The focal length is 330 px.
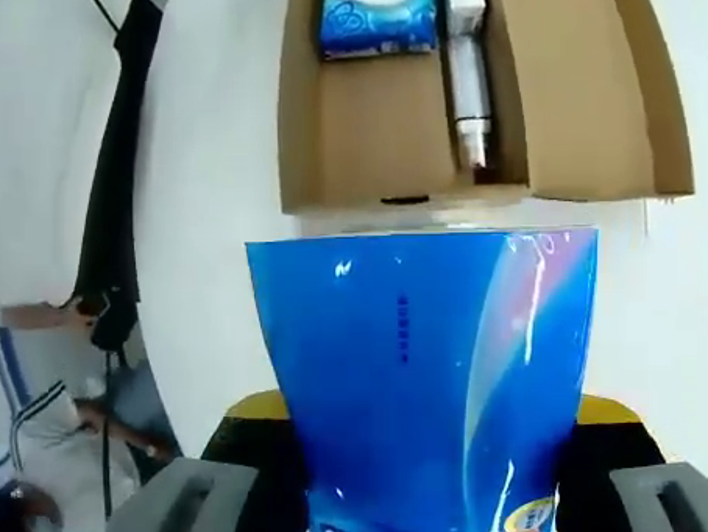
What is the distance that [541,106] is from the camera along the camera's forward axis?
0.523 feet

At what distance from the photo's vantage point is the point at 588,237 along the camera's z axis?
2.31 inches

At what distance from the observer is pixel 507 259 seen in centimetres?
6.2

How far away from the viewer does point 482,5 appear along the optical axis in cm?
17.2

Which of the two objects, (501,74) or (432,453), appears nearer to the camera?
(432,453)

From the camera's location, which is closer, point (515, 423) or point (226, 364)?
point (515, 423)

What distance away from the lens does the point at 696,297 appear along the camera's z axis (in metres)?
0.21

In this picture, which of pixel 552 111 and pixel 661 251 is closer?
pixel 552 111

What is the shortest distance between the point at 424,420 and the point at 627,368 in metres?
0.32

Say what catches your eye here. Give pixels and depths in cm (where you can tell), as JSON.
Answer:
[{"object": "soft blue tissue pack", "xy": [421, 368], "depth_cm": 6.8}, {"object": "white table", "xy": [211, 180], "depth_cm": 30.8}, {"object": "dark sleeve", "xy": [117, 148]}, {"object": "brown shoe box", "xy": [367, 148], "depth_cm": 26.5}]

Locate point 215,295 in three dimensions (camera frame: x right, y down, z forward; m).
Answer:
(-0.146, 0.032, 0.322)

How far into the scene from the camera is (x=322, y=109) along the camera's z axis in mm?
268

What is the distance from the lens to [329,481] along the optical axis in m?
0.08

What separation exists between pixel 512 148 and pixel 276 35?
10.52 inches

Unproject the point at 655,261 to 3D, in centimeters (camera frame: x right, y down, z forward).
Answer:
(29.4, 0.0, 22.3)

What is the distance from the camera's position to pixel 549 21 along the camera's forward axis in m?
0.15

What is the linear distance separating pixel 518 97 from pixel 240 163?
0.824 feet

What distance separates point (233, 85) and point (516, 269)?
0.34 meters
